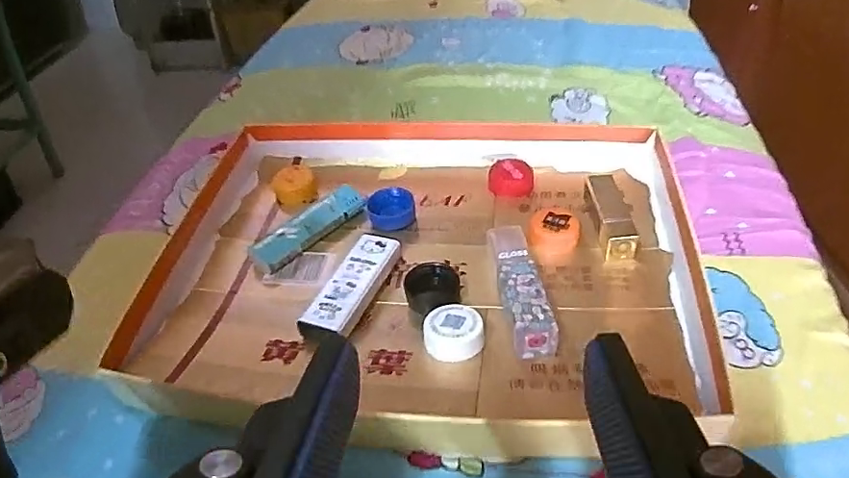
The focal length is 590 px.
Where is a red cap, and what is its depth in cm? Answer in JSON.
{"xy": [511, 178], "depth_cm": 38.4}
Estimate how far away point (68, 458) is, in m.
0.23
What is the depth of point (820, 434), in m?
0.24
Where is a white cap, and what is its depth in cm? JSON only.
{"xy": [452, 330], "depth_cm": 27.9}
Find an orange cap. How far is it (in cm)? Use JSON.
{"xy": [554, 230], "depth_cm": 34.0}
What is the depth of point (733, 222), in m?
0.36
